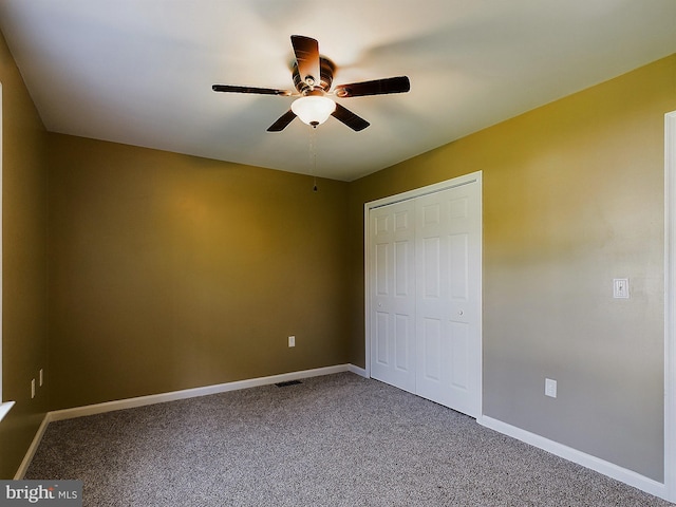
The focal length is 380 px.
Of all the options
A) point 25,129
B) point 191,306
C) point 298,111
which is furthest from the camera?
point 191,306

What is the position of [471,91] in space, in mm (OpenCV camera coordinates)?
(854, -1037, 2420)

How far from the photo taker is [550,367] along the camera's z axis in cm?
254

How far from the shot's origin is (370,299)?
4352 mm

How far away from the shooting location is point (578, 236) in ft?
7.94

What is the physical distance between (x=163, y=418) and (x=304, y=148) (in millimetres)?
2612

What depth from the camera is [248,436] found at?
2.76m

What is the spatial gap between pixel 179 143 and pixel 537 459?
12.0 ft

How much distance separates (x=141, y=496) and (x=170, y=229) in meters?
2.26

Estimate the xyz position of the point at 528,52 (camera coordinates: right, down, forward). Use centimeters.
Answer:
(101, -106, 200)

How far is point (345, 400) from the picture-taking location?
11.5 feet

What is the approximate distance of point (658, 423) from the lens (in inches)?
80.4

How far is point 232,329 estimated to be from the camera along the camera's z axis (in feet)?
12.8

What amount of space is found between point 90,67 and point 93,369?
95.8 inches

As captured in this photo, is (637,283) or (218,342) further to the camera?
(218,342)

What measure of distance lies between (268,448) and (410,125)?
257 cm

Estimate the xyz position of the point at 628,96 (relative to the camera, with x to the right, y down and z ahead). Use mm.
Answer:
(1689, -911, 2197)

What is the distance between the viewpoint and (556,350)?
252 cm

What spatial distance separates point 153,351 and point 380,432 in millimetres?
2175

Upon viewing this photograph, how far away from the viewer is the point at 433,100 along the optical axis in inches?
100.0

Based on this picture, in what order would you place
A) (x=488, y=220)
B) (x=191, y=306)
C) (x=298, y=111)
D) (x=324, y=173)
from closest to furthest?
(x=298, y=111)
(x=488, y=220)
(x=191, y=306)
(x=324, y=173)

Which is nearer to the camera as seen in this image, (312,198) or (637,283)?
(637,283)
